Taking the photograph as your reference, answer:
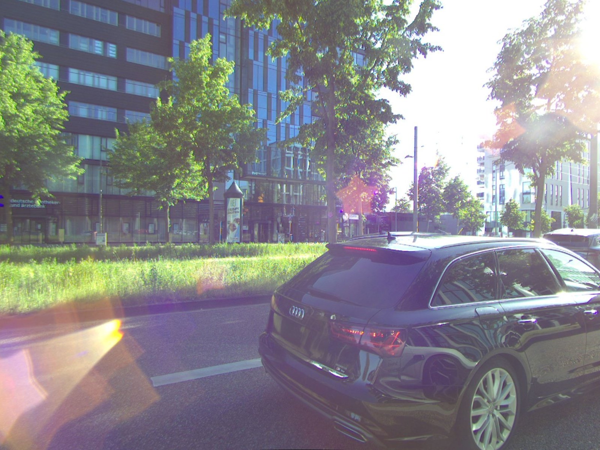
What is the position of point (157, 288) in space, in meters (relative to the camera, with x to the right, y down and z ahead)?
(-2.66, 1.14, 6.90)

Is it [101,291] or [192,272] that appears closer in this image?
[101,291]

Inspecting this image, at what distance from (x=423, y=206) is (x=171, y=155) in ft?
116

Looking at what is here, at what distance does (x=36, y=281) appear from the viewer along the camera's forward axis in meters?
7.21

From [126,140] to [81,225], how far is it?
15816 mm

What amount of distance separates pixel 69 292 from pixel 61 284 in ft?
2.17

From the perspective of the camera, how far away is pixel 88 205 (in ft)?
127

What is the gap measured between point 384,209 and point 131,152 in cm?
2590

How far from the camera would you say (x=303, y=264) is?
2953 millimetres

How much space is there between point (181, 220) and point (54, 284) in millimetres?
37805

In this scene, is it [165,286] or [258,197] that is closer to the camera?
[165,286]

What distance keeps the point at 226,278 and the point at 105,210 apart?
3690 centimetres

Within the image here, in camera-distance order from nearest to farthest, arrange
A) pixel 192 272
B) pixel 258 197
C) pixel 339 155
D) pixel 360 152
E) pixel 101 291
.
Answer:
1. pixel 101 291
2. pixel 192 272
3. pixel 339 155
4. pixel 360 152
5. pixel 258 197

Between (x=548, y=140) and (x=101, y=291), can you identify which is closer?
(x=101, y=291)

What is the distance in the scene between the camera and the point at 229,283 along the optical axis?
25.4 feet

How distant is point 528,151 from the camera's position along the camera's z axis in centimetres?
1550

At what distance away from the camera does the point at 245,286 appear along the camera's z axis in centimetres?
763

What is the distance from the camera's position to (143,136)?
28.3 meters

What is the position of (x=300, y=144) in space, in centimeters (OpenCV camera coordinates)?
(0, -197, 948)

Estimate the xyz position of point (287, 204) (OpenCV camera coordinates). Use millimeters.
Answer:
(-1636, -2688, 50049)

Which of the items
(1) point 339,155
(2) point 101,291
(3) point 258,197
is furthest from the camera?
(3) point 258,197

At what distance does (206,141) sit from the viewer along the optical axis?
18747 millimetres

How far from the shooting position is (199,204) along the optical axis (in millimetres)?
44002
